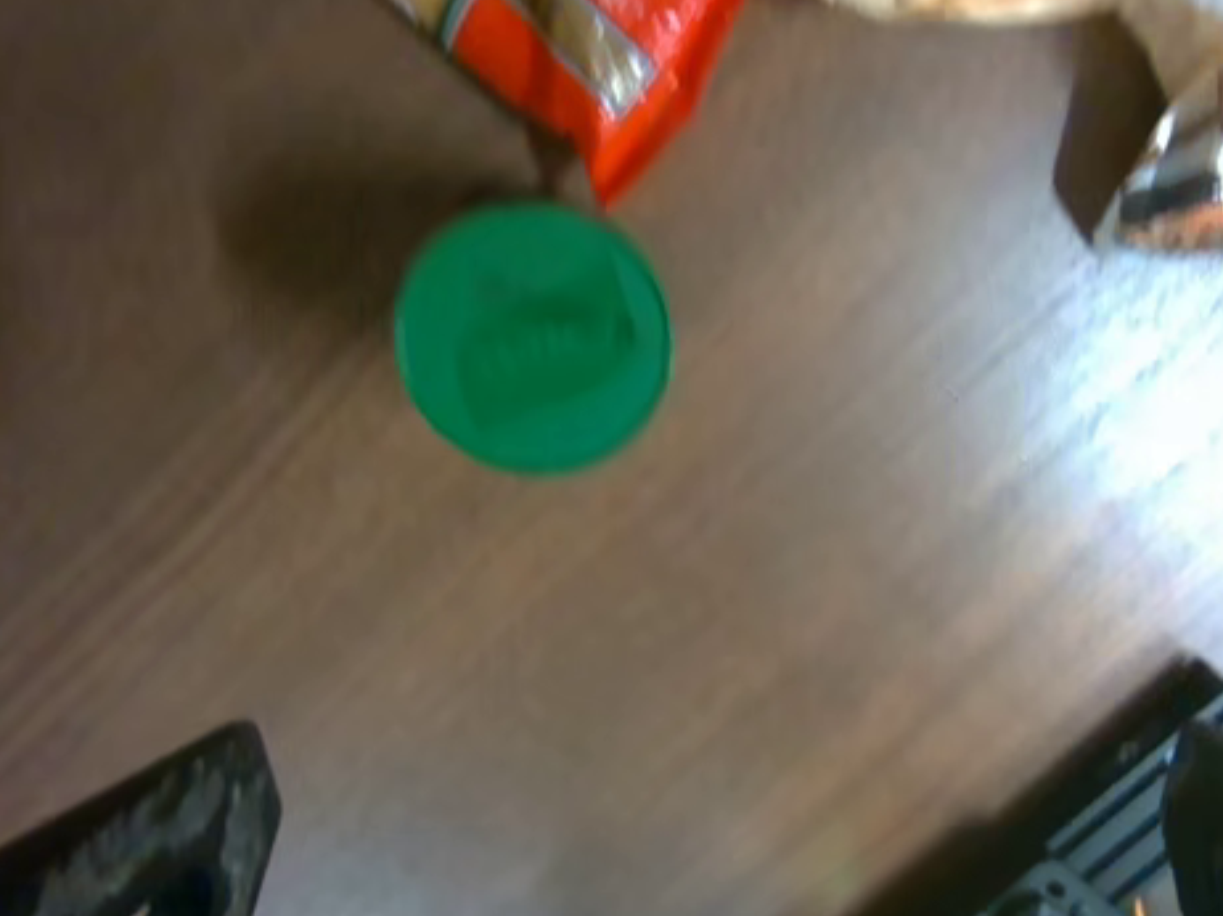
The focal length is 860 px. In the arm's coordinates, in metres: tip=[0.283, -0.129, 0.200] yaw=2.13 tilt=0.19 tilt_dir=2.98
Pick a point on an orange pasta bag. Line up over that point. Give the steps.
Orange pasta bag: pixel (588, 48)
Going straight down, the gripper lands at: (651, 383)
Gap right in the picture ≈ -0.017 m
Gap up in the picture ≈ 0.099 m
Picture right, in the arm's axes = (cos(yaw), sin(yaw)) = (cos(2.13), sin(2.13)) = (-0.531, 0.848)
Picture up, in the arm's axes = (-sin(yaw), cos(yaw)) = (-0.848, -0.531)
Move = gap right × picture right + gap up × picture up = -0.017 × (-0.531, 0.848) + 0.099 × (-0.848, -0.531) = (-0.075, -0.067) m
New position = tip + move = (0.283, -0.129) + (-0.075, -0.067) = (0.208, -0.196) m
Distance to move = √((-0.075)² + (-0.067)²) = 0.101 m
Already lined up (within 0.02 m)? 0.101 ≥ 0.02, so no
